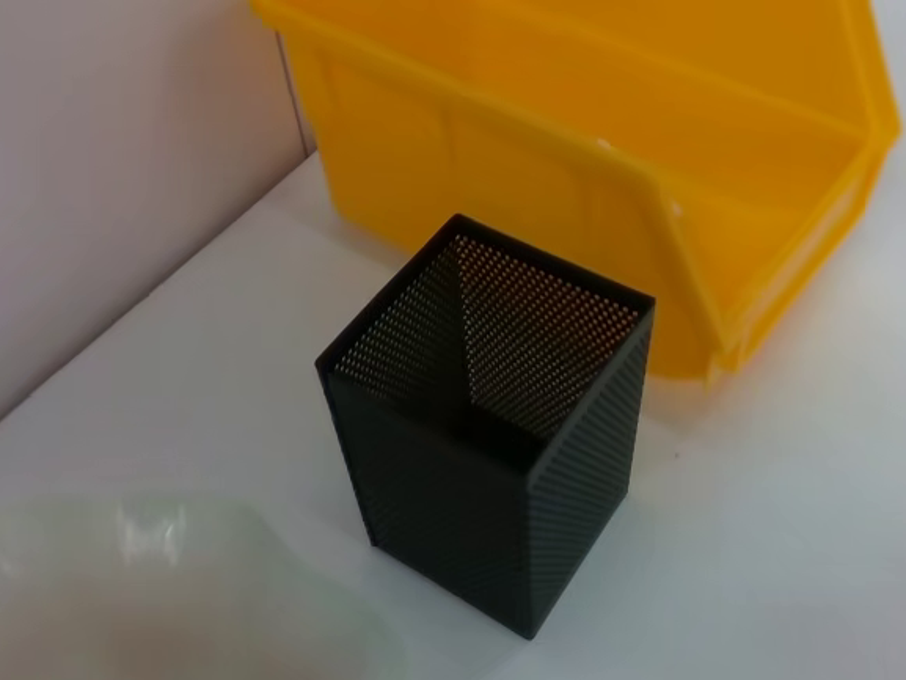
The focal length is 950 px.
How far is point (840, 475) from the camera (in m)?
0.358
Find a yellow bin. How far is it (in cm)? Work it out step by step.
Pixel: (688, 143)
Edge pixels: (330, 186), (872, 186)
Apparent size = 872 - 330 = 542 px
Real size ≈ 23.0 cm
Distance from the camera = focal length * real size / apparent size = 950 * 23.0 / 542 = 40.3 cm
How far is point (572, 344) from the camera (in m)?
0.311
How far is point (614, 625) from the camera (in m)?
0.330
